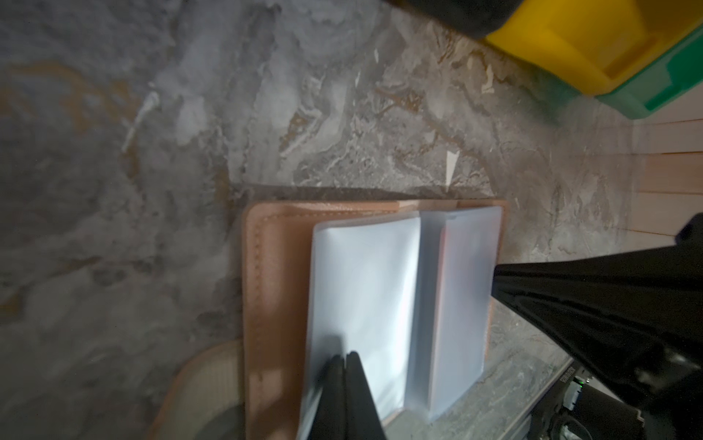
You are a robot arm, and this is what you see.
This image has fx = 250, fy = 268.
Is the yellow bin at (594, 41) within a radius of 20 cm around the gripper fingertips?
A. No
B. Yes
B. Yes
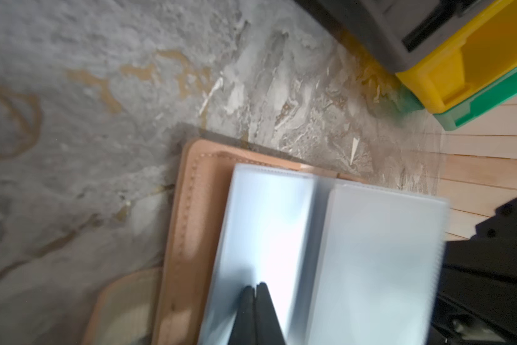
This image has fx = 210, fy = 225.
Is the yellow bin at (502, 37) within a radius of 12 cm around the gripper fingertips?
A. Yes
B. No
B. No
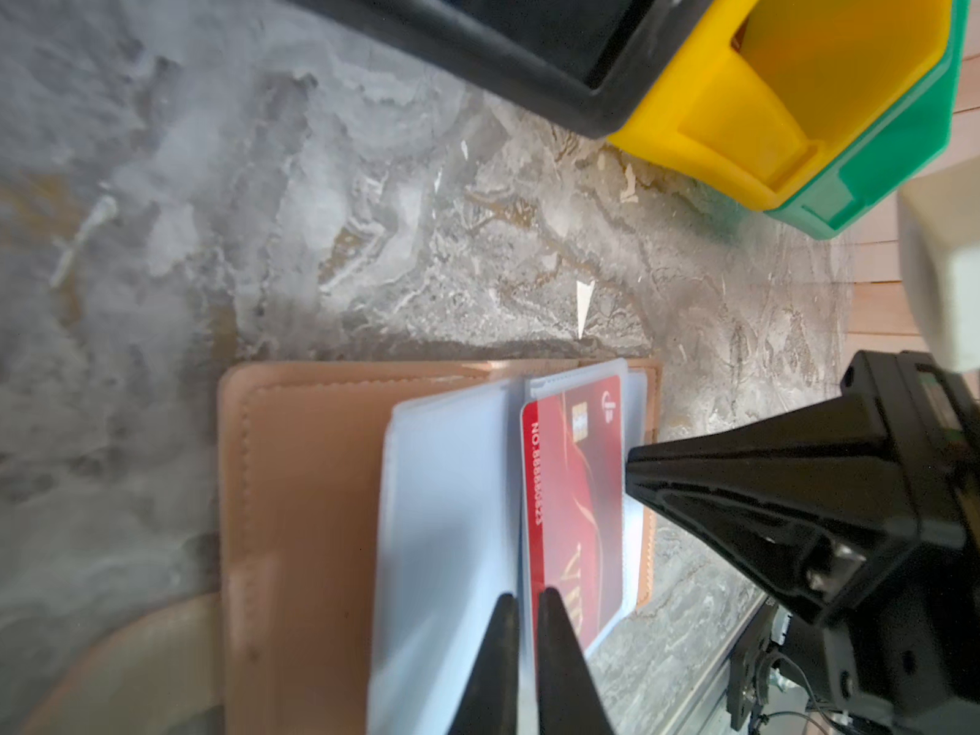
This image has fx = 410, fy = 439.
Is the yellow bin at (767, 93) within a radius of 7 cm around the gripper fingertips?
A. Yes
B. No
B. No
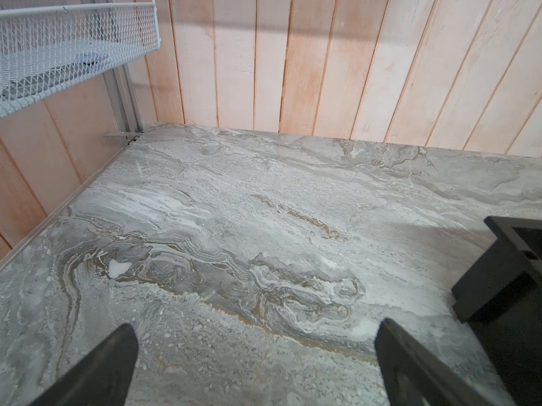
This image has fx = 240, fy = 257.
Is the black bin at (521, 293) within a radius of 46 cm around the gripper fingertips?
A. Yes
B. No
A. Yes
